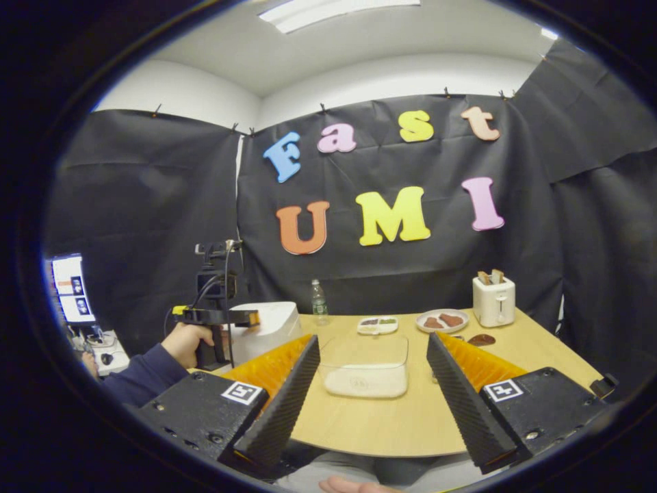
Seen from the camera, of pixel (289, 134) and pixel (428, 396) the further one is pixel (289, 134).
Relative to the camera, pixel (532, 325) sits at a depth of 0.424 m.
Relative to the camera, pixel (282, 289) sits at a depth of 1.185 m.
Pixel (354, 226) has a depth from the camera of 1.119 m.
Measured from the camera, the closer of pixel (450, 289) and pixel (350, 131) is pixel (450, 289).
